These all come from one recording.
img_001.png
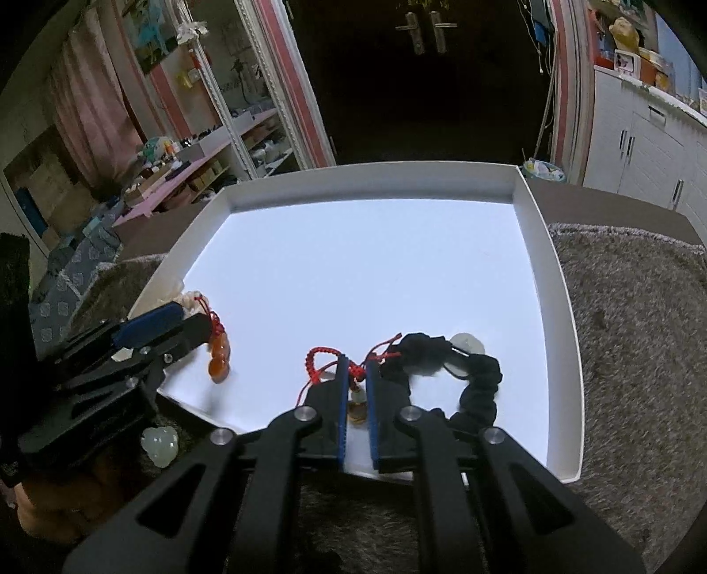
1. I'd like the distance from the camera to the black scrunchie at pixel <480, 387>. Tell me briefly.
About 11.7 cm from the camera.
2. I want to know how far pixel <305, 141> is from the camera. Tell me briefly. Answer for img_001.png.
Maybe 138.7 cm.
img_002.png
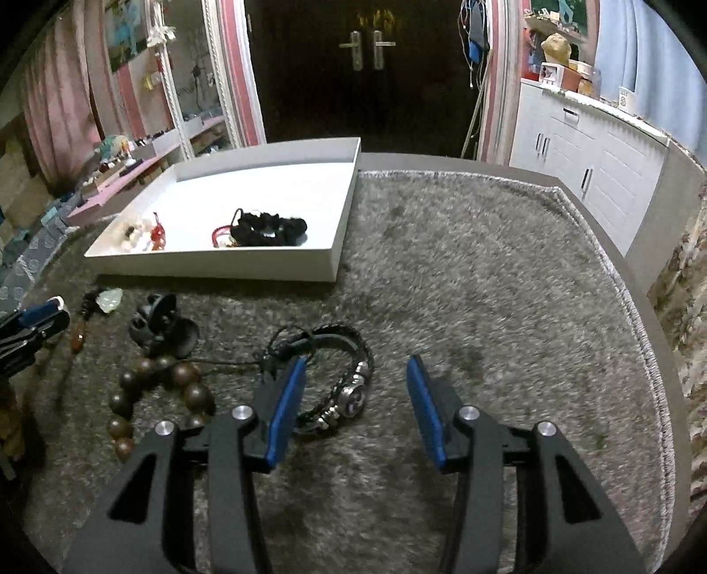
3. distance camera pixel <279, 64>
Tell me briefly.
It's about 122.1 cm away.
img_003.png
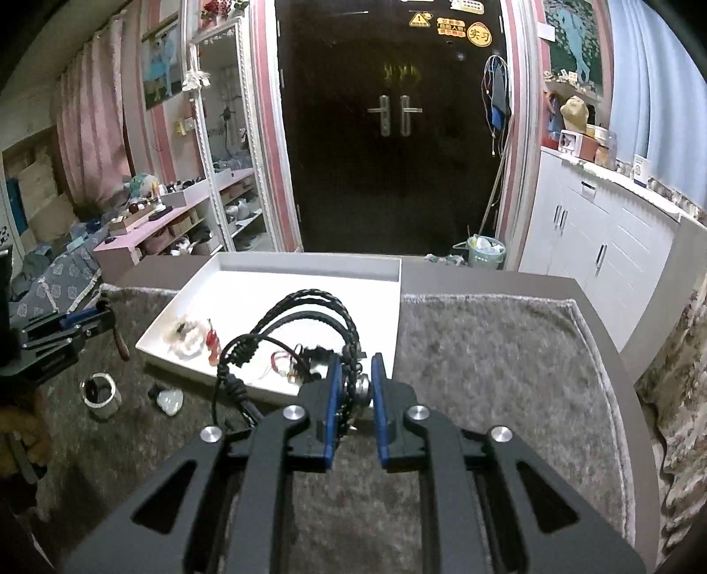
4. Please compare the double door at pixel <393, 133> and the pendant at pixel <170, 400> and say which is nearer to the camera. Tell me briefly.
That would be the pendant.
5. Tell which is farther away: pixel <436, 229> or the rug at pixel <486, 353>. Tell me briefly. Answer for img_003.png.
Pixel <436, 229> lies farther out.
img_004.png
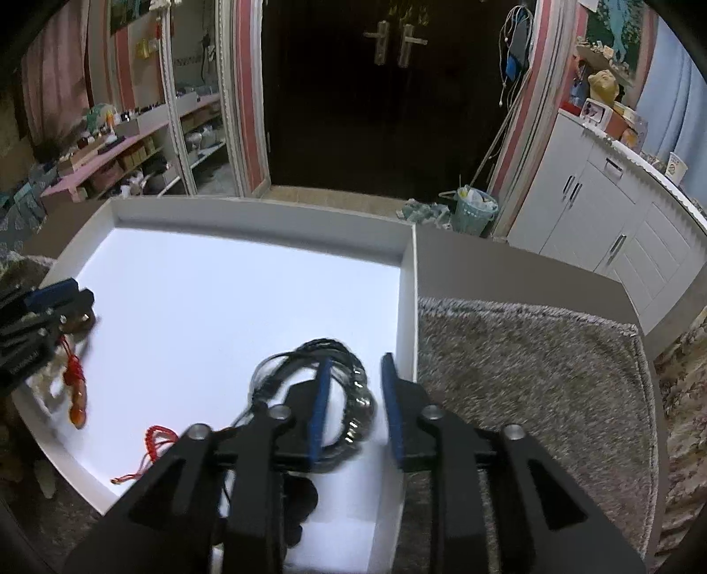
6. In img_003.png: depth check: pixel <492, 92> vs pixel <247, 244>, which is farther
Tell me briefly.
Pixel <247, 244> sits farther back.
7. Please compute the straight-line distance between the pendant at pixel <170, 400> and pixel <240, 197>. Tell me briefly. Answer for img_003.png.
Roughly 215.2 cm in a straight line.
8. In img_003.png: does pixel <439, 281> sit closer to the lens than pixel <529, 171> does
yes
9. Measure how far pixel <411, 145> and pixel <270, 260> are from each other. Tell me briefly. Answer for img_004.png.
153.4 cm
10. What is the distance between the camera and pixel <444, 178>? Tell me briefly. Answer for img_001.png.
Somewhere near 22.7 cm.
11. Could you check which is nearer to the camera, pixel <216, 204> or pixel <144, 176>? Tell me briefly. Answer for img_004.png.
Pixel <216, 204>, by the look of it.
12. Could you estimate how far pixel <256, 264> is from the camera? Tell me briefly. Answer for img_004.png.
The camera is 20.4 cm from pixel <256, 264>.
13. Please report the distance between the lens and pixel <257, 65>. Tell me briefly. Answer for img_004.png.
Pixel <257, 65> sits about 106.3 cm away.
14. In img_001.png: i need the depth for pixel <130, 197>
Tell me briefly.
That's 105.0 cm.
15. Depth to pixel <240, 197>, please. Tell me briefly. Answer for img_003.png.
I'd say 205.0 cm.
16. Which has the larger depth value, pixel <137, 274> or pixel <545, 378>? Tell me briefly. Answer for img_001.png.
Pixel <137, 274> is deeper.
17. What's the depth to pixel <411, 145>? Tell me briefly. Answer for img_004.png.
Somewhere near 142.8 cm.
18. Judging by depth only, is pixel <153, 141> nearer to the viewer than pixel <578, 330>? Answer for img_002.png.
no
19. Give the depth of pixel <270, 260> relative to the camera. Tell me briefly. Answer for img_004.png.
That's 20.7 cm.
